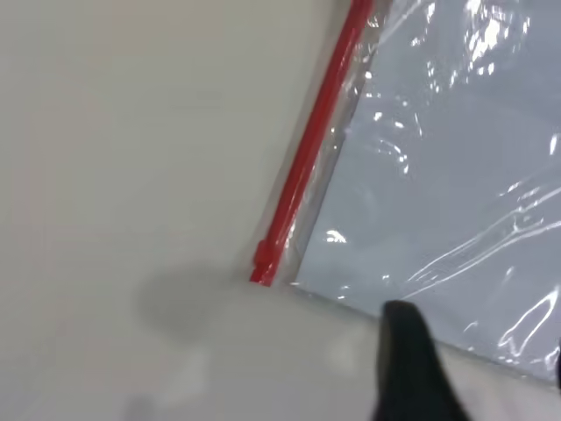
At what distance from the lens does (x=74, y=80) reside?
250mm

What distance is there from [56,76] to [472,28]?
192mm

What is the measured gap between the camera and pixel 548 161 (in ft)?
0.804

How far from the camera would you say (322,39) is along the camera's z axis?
0.821 feet

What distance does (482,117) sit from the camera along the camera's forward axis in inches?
9.67

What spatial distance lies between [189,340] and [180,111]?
0.104 metres

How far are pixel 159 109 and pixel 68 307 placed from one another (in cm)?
9.8

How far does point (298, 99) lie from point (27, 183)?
0.421 feet

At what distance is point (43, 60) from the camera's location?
0.250 meters

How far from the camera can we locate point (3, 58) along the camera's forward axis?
250 mm

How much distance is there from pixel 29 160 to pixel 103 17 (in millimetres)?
75

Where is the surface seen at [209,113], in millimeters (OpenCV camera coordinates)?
(-35, -48, 248)

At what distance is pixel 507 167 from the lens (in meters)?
0.244

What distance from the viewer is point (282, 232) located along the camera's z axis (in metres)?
0.244

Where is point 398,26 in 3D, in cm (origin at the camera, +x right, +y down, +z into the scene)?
(5.1, -8.7, 24.8)

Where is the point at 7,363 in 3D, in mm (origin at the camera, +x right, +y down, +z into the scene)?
(-120, 63, 234)

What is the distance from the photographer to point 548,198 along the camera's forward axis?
0.801 ft

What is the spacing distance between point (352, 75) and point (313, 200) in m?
0.060
